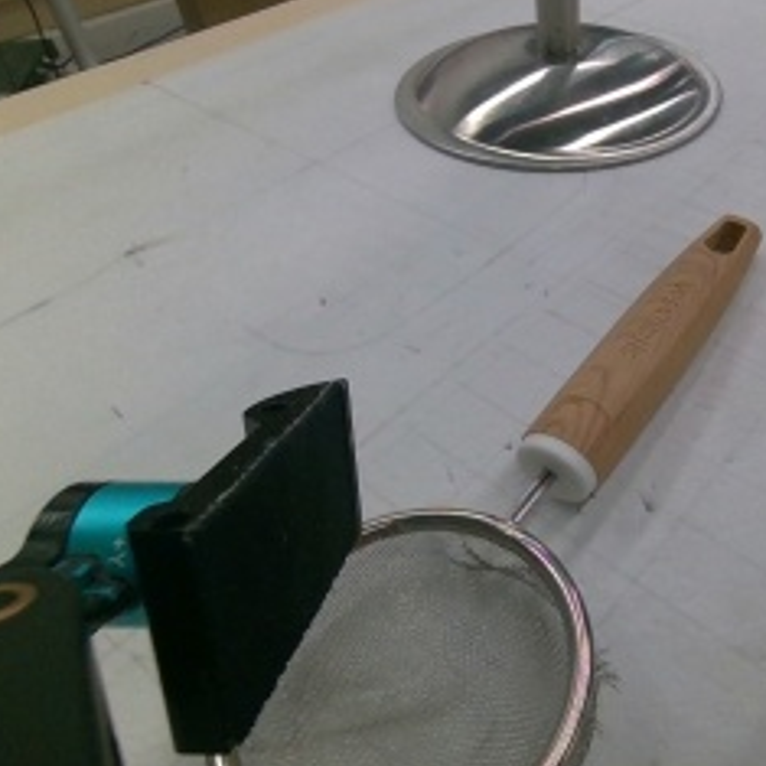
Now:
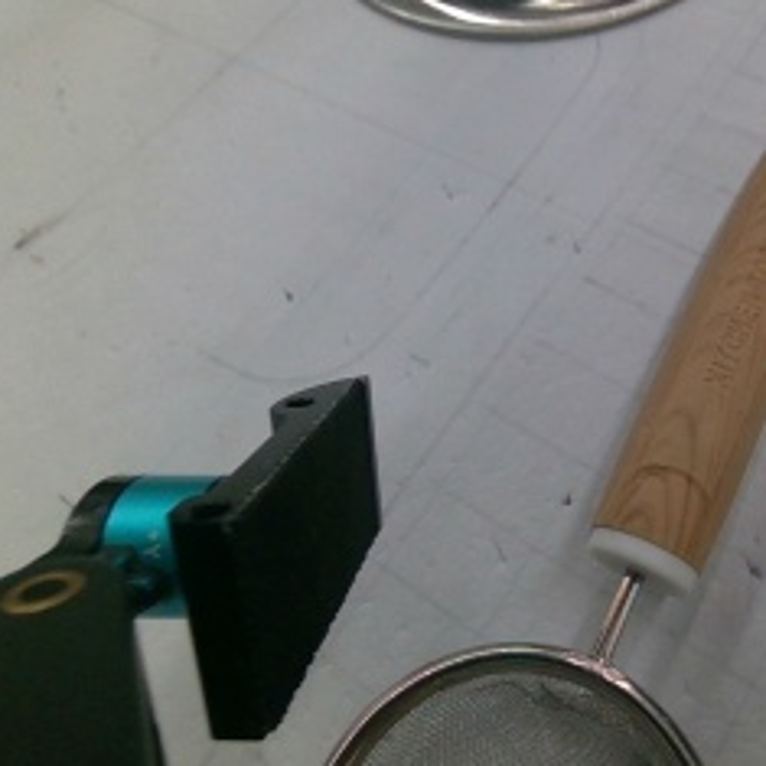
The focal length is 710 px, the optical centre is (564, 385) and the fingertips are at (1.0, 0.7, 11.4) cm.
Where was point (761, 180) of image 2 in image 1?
[684, 252]
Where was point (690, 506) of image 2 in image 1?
[596, 423]
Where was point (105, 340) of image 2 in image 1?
[176, 315]
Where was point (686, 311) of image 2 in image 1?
[616, 326]
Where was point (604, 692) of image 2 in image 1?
[511, 547]
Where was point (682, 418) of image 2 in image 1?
[599, 371]
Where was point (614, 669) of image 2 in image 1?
[519, 528]
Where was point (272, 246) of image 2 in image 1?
[317, 271]
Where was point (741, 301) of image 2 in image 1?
[655, 311]
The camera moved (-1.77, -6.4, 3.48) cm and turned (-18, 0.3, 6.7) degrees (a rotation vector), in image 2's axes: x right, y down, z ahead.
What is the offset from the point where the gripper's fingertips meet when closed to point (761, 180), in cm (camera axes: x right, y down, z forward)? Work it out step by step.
Match in image 1: (684, 252)
Lens distortion: small
Corrected for the turn = (684, 252) rotated by (18, -0.3, -6.7) degrees = (662, -17)
Shift in y = -17 - 180 = -197 px
Pixels from centre = -17 - 385 = -402 px
Depth = (focal length * move down - pixels from centre * move ahead) / shift = (710 * (-6.4) - (-402) * 3.48) / (-197) = (-4544 - (-1398.96)) / (-197) = -3145.04 / (-197) = 16.0 cm
Right of the camera = (x - centre x) * depth / focal length = (761 - 564) * 16.0 / 710 = 4.4 cm
Down from the camera = (y - centre y) * depth / focal length = (180 - 385) * 16.0 / 710 = -4.6 cm
From the fingertips = (right, down, depth) - fingertips = (4.4, -4.6, 16.0) - (1.0, 0.7, 11.4) = (3.4, -5.3, 4.6) cm
Would the fingertips close on that exact spot? no
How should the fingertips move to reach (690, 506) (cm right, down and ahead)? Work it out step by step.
Match in image 1: (596, 423)
Lens distortion: small
Corrected for the turn = (596, 423) rotated by (18, -0.3, -6.7) degrees = (584, 192)
Shift in y = 192 - 506 = -314 px
Pixels from centre = 192 - 385 = -193 px
Depth = (focal length * move down - pixels from centre * move ahead) / shift = (710 * (-6.4) - (-193) * 3.48) / (-314) = (-4544 - (-671.64)) / (-314) = -3872.36 / (-314) = 12.3 cm
Right of the camera = (x - centre x) * depth / focal length = (690 - 564) * 12.3 / 710 = 2.2 cm
Down from the camera = (y - centre y) * depth / focal length = (506 - 385) * 12.3 / 710 = 2.1 cm
From the fingertips = (right, down, depth) - fingertips = (2.2, 2.1, 12.3) - (1.0, 0.7, 11.4) = (1.2, 1.4, 0.9) cm
Would the fingertips close on that exact spot? maybe
